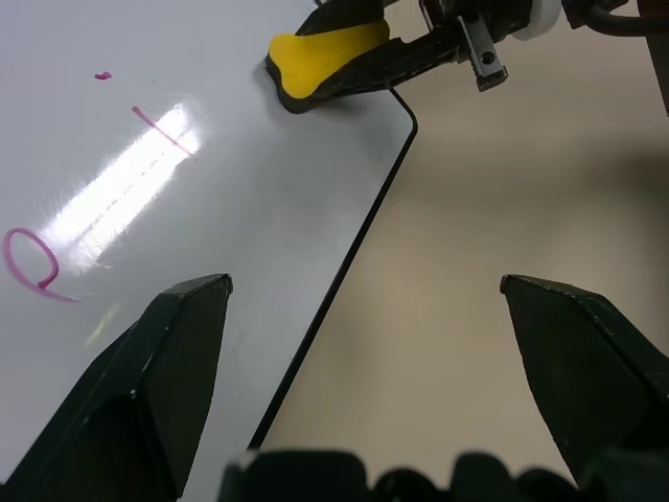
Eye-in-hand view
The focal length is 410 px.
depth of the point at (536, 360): 87 mm.
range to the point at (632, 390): 62 mm.
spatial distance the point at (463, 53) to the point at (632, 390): 162 mm.
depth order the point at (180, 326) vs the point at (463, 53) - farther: The point at (463, 53).
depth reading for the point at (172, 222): 163 mm.
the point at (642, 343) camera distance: 66 mm.
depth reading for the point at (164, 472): 64 mm.
